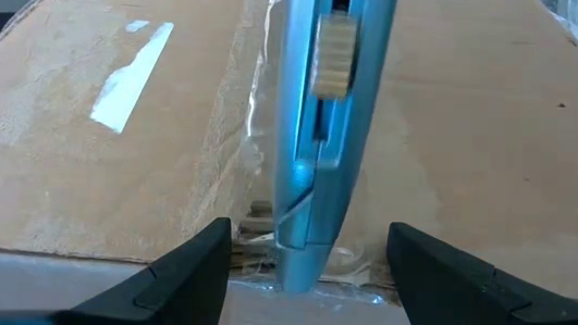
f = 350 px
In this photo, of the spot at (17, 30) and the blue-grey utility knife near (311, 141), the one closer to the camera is the blue-grey utility knife near (311, 141).
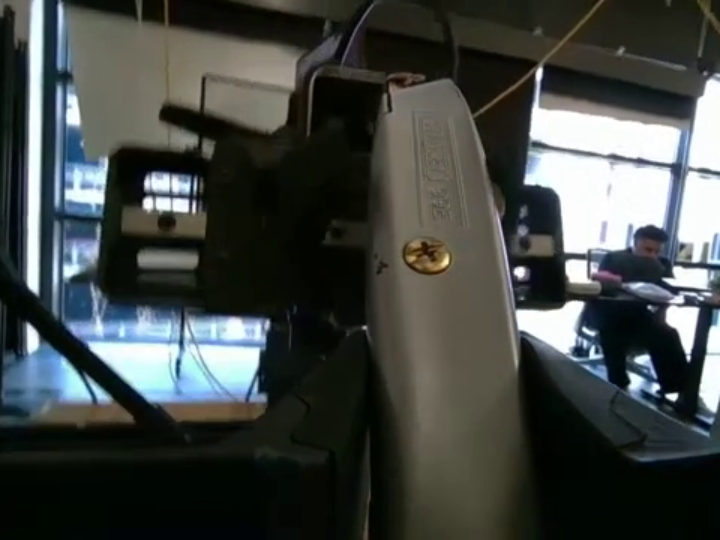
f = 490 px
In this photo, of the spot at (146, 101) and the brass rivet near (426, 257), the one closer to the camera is the brass rivet near (426, 257).
